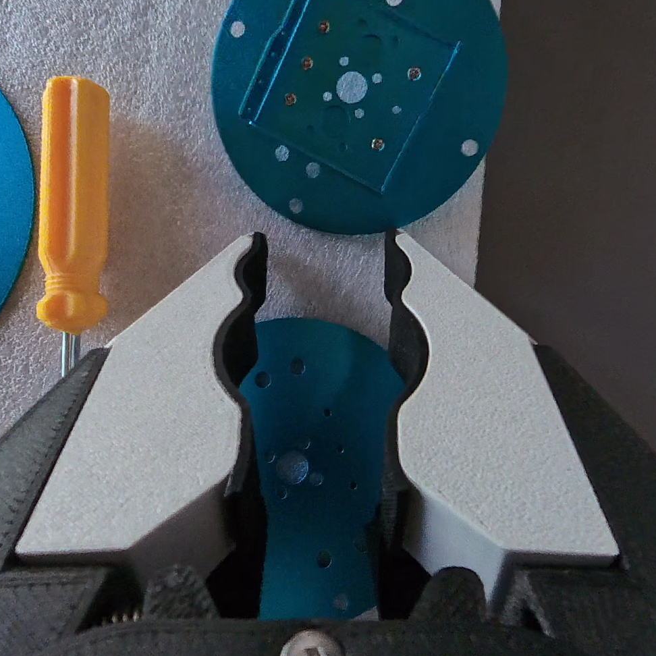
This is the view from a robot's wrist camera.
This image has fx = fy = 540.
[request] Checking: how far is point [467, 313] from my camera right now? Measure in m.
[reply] about 0.102 metres
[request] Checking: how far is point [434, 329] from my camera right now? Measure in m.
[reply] about 0.098 metres
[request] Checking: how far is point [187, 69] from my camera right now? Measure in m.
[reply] about 0.161 metres
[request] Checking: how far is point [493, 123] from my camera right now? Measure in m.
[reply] about 0.140 metres
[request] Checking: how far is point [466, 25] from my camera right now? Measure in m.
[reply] about 0.133 metres
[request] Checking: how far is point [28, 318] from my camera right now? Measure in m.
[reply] about 0.156 metres
